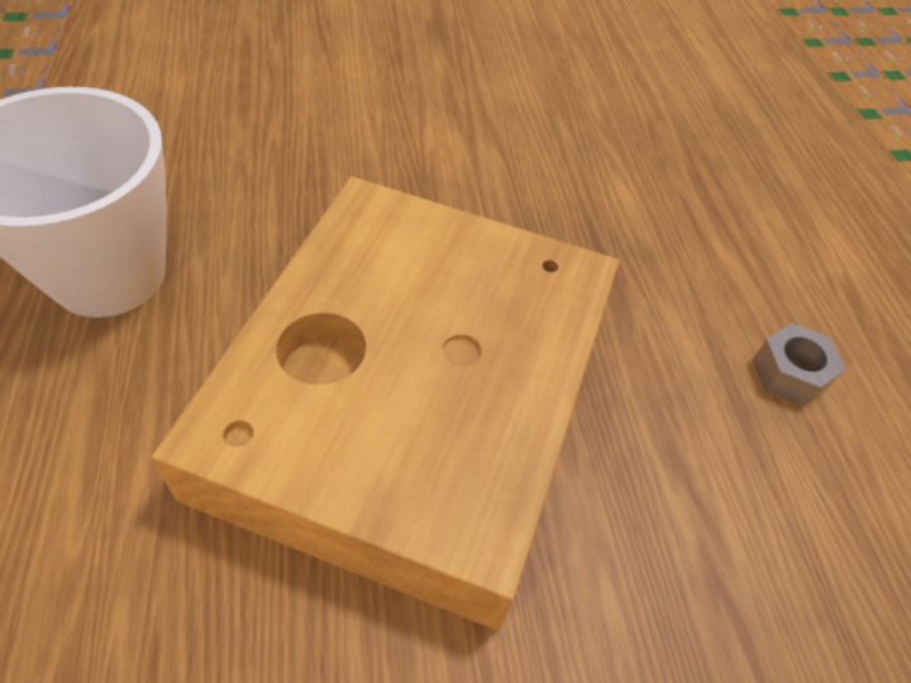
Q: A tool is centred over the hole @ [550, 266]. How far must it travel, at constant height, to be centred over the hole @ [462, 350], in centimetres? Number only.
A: 6
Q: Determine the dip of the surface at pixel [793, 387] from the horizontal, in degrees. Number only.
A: 90
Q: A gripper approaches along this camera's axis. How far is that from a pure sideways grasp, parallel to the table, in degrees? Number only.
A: 53
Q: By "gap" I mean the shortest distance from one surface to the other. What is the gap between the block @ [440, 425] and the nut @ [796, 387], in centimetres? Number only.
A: 8
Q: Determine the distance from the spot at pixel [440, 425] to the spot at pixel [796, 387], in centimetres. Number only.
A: 17
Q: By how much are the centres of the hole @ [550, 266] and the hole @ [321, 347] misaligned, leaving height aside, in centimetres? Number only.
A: 11
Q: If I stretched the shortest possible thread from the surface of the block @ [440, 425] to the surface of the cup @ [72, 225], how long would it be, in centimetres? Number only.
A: 6
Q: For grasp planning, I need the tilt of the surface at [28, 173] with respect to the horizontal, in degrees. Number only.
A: 77
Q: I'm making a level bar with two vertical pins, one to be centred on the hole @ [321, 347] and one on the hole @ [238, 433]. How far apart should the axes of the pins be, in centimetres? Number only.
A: 5
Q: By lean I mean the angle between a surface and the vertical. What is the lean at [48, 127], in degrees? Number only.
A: 11
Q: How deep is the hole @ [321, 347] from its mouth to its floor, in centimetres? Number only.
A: 2
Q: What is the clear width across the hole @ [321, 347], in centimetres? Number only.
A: 4
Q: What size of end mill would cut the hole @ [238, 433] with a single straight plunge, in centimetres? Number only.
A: 1
